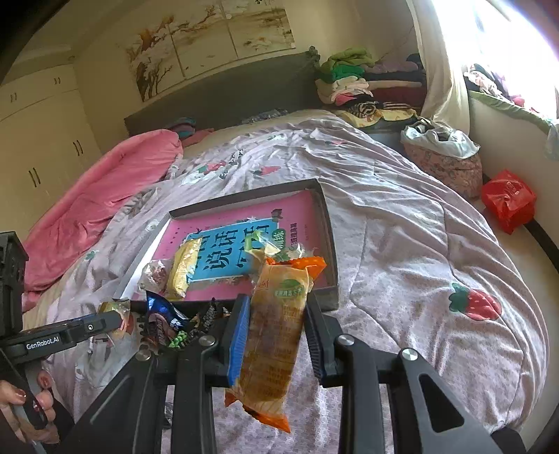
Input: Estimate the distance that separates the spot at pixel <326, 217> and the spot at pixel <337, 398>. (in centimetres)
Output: 21.1 centimetres.
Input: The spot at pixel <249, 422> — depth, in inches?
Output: 5.0 inches.
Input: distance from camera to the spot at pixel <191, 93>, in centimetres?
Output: 165.3 centimetres.
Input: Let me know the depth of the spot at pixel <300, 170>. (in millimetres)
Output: 486 millimetres.
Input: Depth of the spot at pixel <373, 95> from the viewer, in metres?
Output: 1.197 metres.
